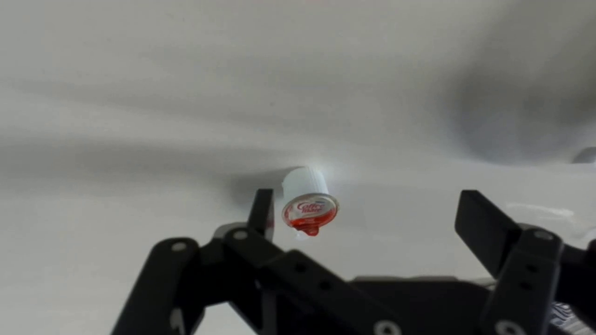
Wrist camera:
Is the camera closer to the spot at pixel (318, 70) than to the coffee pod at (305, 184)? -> yep
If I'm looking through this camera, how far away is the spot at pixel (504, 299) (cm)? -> 7.7 cm, roughly.
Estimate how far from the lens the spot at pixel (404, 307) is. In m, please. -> It's roughly 0.085 m from the lens.
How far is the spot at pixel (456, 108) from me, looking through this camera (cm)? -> That's 19.9 cm.
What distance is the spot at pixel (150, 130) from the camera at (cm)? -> It's roughly 18.6 cm from the lens.
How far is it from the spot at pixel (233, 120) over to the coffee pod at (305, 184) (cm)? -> Around 5.5 cm, point to point.
